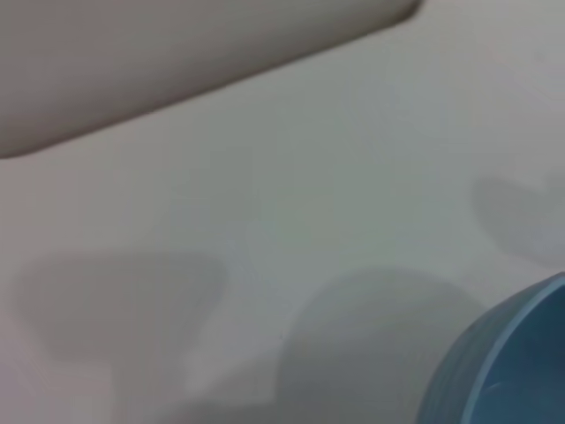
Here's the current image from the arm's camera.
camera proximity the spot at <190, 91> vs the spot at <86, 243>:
The spot at <86, 243>.
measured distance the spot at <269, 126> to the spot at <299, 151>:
2.6 centimeters.
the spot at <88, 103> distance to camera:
32.9 centimeters.
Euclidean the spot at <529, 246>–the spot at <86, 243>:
26.0 centimeters.
